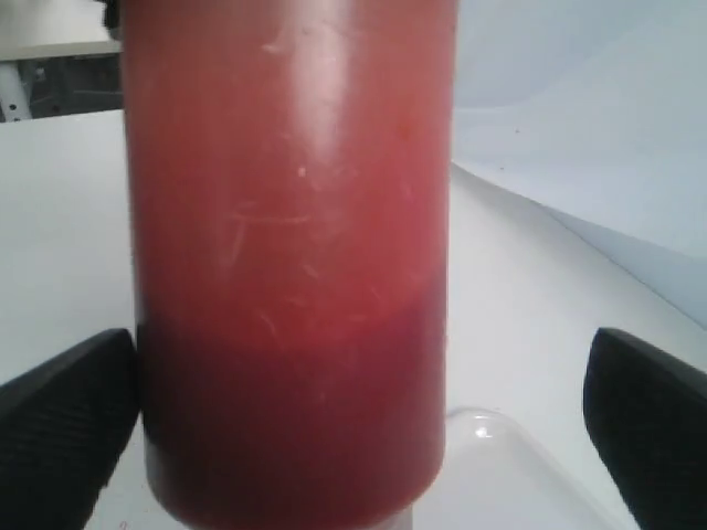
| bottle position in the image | (288, 221) |
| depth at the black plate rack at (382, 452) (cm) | no black plate rack visible |
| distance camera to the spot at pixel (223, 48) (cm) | 8.3 |
